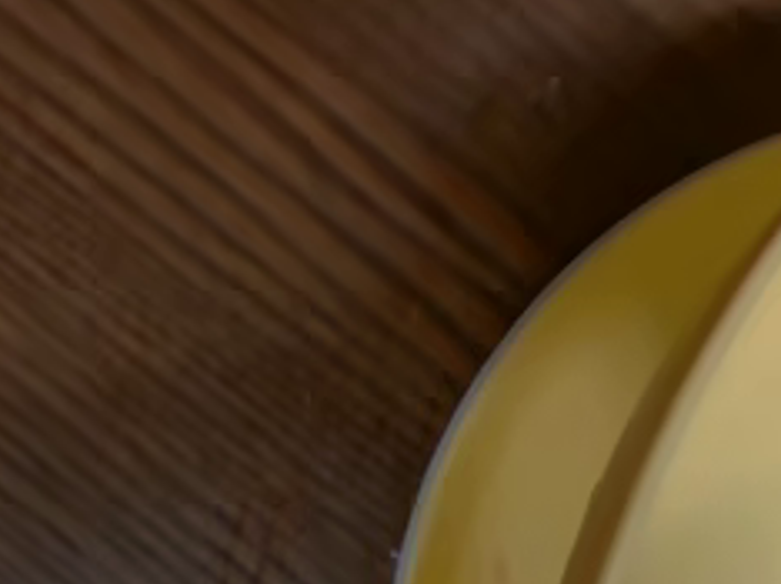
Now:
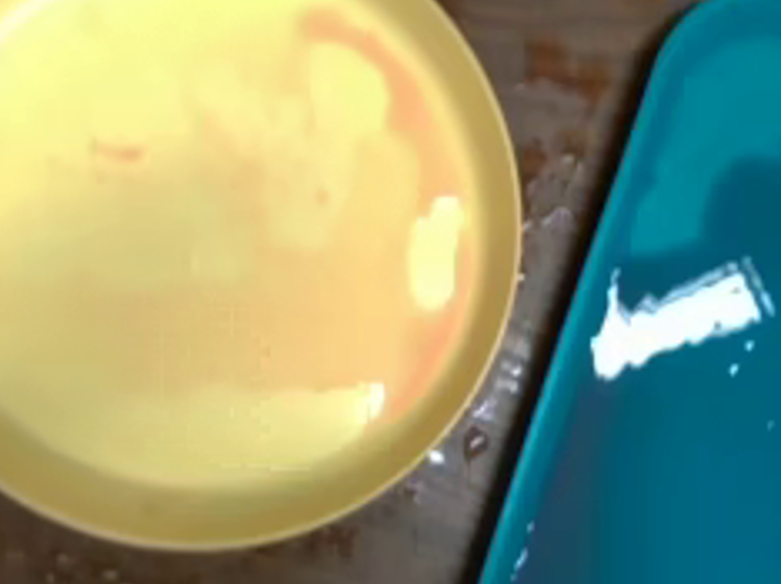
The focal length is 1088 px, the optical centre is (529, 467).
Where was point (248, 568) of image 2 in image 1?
out of view
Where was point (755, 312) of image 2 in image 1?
out of view
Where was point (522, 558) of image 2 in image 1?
out of view
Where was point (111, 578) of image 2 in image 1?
out of view
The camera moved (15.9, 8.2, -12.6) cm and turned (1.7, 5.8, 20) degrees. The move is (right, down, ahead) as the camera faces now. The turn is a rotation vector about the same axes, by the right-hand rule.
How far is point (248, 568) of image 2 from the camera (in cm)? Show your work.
Same point in image 1: out of view, so can't triangulate
Depth by eye ~ 34.1 cm
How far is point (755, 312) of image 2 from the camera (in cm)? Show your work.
Same point in image 1: out of view, so can't triangulate
Depth by eye ~ 36.9 cm
